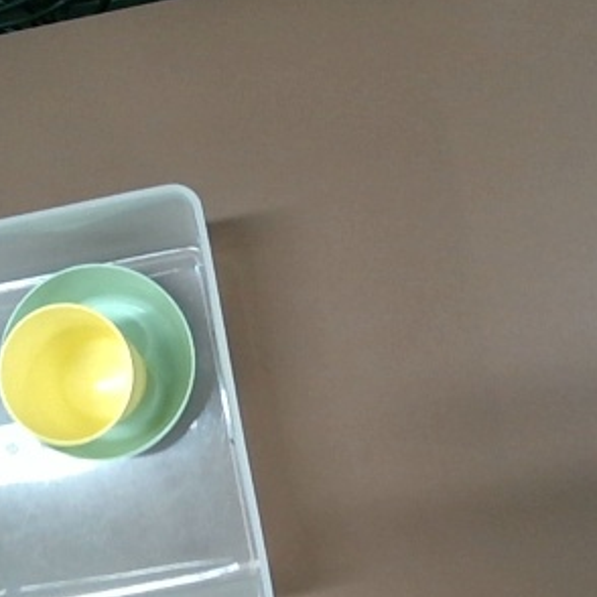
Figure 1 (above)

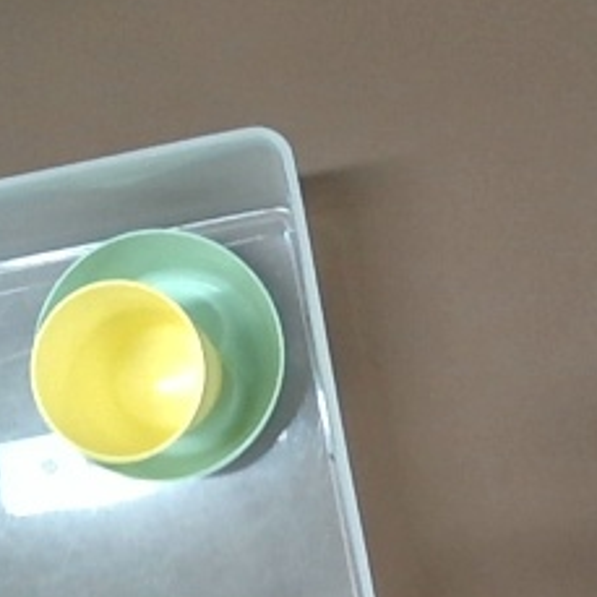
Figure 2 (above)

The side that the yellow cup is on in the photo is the left.
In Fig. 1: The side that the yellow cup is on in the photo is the left.
